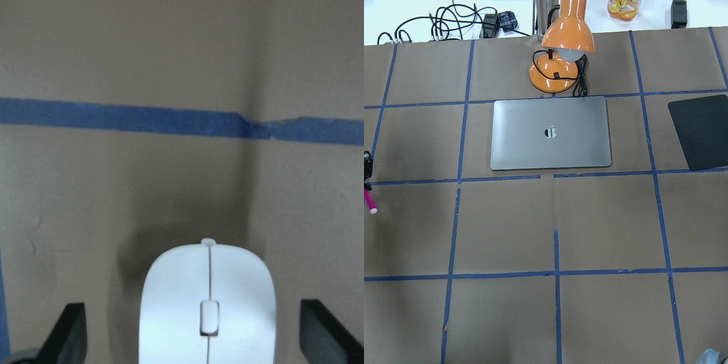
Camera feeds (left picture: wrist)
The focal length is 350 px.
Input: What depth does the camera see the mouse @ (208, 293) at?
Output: Roughly 13.8 centimetres from the viewpoint.
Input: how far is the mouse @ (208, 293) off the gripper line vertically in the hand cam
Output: Around 1.7 centimetres up, I think.
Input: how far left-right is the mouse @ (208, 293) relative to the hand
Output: Approximately 0.5 centimetres to the right.
